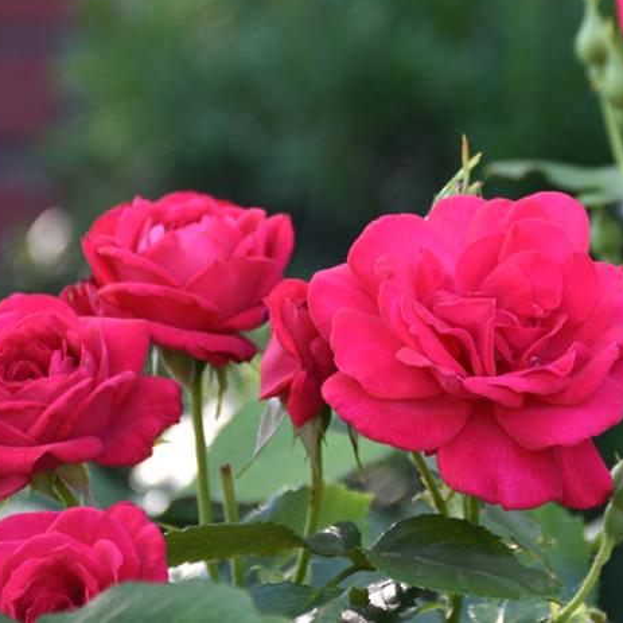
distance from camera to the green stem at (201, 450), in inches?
approximately 26.5 inches

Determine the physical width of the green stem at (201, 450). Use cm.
approximately 0.4 centimetres

